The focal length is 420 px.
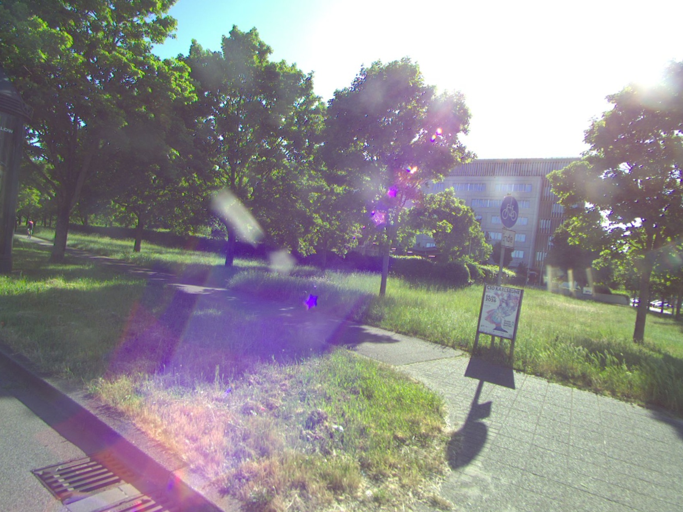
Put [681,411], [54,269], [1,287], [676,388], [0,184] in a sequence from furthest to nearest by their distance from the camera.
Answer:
1. [54,269]
2. [0,184]
3. [1,287]
4. [676,388]
5. [681,411]

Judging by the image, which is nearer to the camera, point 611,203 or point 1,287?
point 1,287

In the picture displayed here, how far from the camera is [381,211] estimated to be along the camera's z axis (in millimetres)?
17755

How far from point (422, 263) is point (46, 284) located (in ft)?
105

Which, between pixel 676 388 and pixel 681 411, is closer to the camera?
pixel 681 411

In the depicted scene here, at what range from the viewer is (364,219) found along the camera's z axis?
16.3m

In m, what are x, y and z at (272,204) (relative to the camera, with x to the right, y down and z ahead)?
(-3.41, -2.44, 20.70)

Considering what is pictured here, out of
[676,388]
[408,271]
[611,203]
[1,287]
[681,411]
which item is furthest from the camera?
[408,271]

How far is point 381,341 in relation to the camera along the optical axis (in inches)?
301

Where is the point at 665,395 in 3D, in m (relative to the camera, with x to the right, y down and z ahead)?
(4.51, 1.88, 5.94)

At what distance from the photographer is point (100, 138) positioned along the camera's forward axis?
15045 millimetres

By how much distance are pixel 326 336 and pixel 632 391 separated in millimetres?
4747

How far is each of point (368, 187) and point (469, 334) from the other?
968 cm

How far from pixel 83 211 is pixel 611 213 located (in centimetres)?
3379

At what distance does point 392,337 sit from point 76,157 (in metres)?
15.8

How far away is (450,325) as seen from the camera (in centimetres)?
866

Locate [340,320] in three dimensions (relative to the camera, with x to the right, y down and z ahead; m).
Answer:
(-0.02, 1.42, 9.61)

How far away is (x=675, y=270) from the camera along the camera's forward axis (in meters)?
13.5

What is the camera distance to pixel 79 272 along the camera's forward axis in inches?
491

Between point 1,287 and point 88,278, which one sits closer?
point 1,287

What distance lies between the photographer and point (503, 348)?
7.45m

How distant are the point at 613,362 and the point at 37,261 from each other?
1824cm

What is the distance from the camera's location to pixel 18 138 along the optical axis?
420 inches
